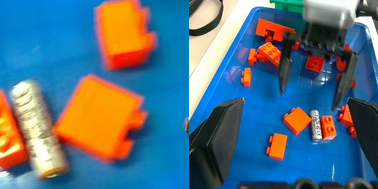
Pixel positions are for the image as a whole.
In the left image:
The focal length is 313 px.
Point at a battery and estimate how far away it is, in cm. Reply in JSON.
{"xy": [37, 128], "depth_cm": 15.2}
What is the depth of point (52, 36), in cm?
18.4
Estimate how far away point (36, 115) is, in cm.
15.5
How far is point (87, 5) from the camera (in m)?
0.19
